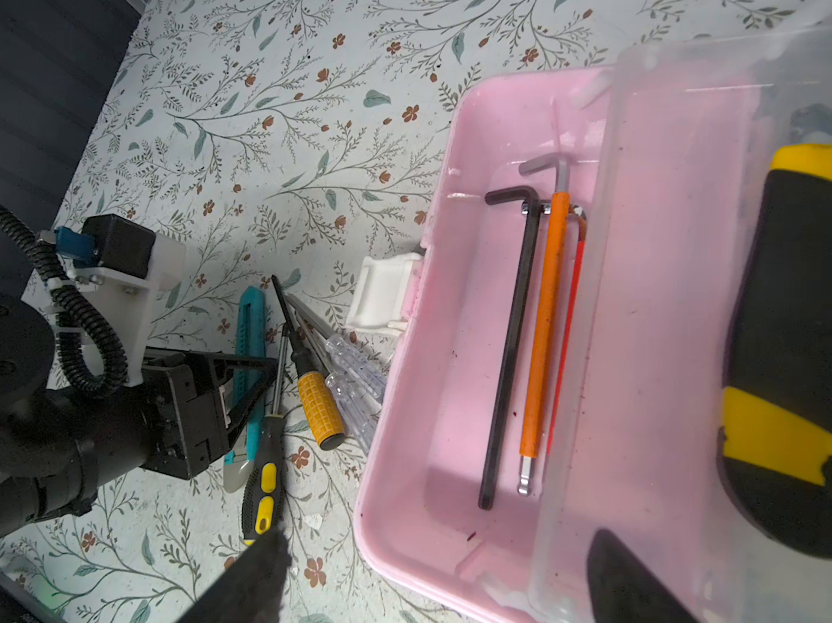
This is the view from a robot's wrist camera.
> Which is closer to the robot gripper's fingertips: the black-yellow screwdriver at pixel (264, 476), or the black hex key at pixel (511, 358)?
The black hex key.
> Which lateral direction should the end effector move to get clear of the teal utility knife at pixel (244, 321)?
Right.
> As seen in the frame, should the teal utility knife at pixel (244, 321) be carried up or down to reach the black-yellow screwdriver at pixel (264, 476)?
Down.
